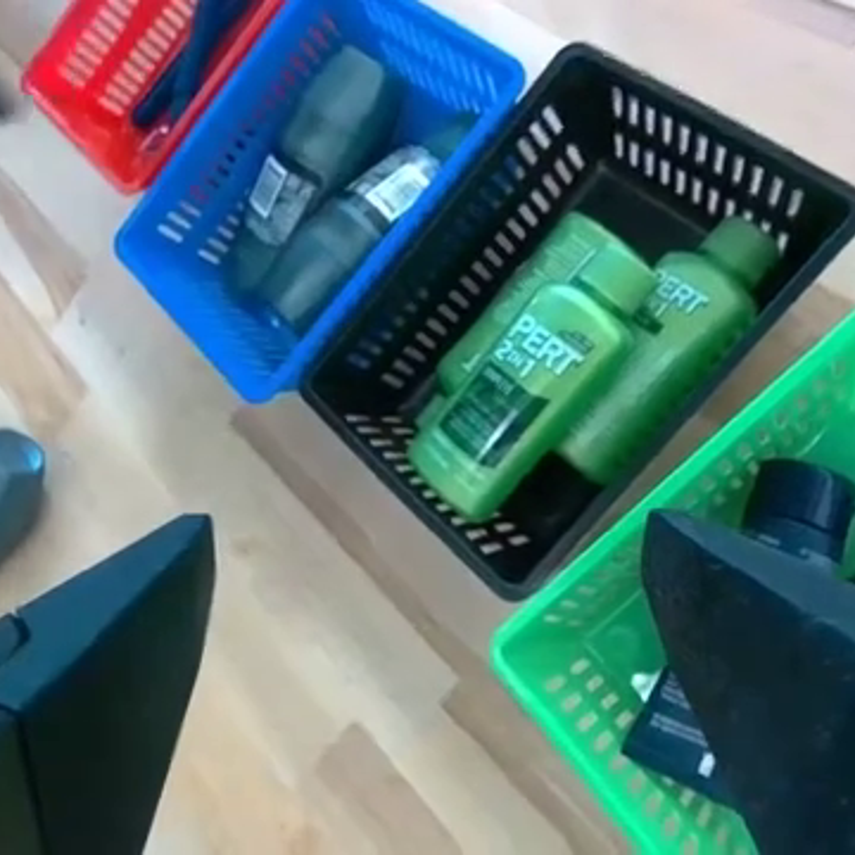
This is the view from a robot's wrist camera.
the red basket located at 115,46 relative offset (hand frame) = 5 inches to the left / 4 inches up / 13 inches forward
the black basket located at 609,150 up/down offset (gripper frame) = 2 inches up
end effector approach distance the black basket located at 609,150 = 8 inches
